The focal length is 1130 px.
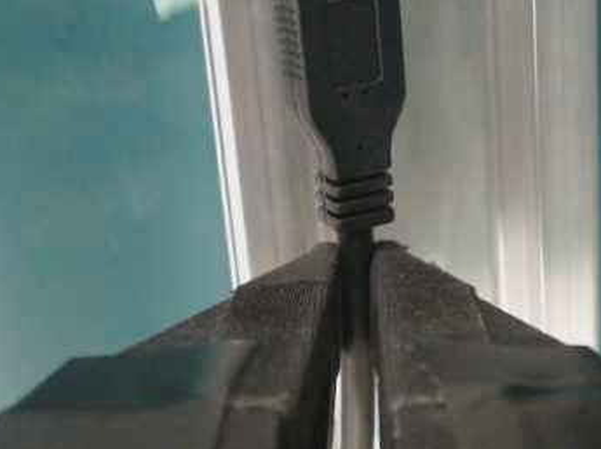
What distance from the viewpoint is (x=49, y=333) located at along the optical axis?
0.664 ft

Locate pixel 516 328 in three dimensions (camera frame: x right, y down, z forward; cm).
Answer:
(2.1, 1.0, 11.0)

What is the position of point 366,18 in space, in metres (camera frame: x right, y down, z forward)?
(0.008, -0.025, 0.135)

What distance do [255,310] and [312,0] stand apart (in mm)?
38

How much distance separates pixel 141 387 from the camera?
96mm

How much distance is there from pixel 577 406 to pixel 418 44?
9.7 cm

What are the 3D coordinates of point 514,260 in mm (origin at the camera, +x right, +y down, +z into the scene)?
(36, 6, 191)

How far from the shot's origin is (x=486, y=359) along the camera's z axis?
101mm

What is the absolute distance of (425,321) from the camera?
0.114 meters

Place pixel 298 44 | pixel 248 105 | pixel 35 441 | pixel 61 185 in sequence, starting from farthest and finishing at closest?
pixel 61 185, pixel 248 105, pixel 298 44, pixel 35 441

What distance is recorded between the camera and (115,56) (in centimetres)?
19.0

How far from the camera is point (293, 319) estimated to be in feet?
0.382

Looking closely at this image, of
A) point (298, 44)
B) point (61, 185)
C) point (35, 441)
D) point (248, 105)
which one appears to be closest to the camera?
point (35, 441)

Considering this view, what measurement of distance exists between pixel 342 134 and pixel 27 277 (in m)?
0.082

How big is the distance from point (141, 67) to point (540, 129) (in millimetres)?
67

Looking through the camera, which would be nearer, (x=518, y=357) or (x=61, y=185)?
(x=518, y=357)

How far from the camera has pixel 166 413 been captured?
9.1cm

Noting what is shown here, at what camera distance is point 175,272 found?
0.202 meters

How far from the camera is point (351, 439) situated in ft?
0.479

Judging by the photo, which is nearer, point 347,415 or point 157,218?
point 347,415

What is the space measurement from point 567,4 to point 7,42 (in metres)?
0.090

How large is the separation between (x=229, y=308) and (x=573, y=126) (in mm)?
86

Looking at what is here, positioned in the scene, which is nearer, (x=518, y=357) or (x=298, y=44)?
(x=518, y=357)
